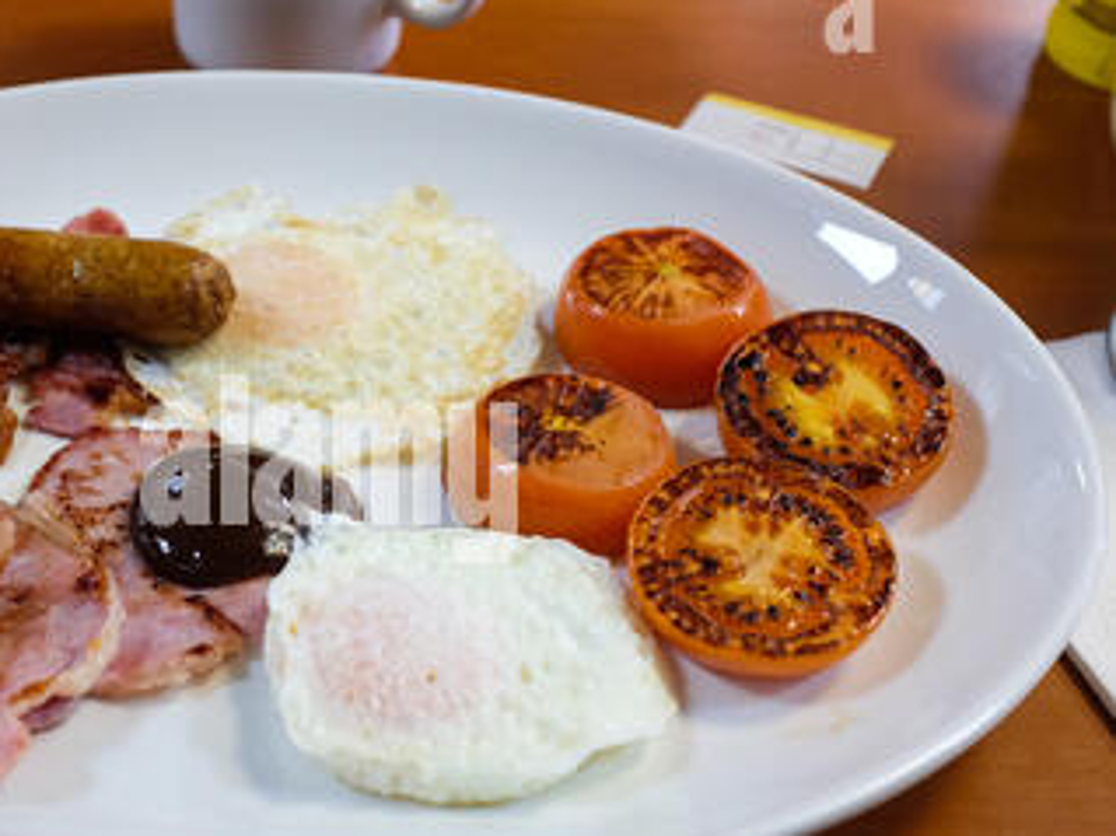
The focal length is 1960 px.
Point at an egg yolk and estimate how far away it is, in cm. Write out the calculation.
Pixel: (288, 292)
Endpoints: (236, 292), (355, 295)
Size in pixels = sqrt((355 - 236)^2 + (295 - 292)^2) = 119 px
Physical size: about 3.0 cm
Distance from the camera = focal length * physical size / size in pixels = 1960 * 3.0 / 119 = 49.4 cm
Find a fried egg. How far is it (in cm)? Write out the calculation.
Pixel: (348, 327)
Endpoints: (131, 358), (533, 299)
Size in pixels = sqrt((533 - 131)^2 + (358 - 299)^2) = 406 px
Physical size: about 10.2 cm
Distance from the camera = focal length * physical size / size in pixels = 1960 * 10.2 / 406 = 49.2 cm
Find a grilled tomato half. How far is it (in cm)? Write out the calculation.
Pixel: (760, 568)
Endpoints: (631, 540), (890, 592)
Size in pixels = sqrt((890 - 631)^2 + (592 - 540)^2) = 264 px
Physical size: about 5.5 cm
Distance from the camera = focal length * physical size / size in pixels = 1960 * 5.5 / 264 = 40.8 cm
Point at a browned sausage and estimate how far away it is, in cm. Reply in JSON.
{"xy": [36, 281], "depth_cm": 47.0}
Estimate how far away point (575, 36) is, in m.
0.636
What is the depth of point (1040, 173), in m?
0.575
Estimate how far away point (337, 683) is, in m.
0.395
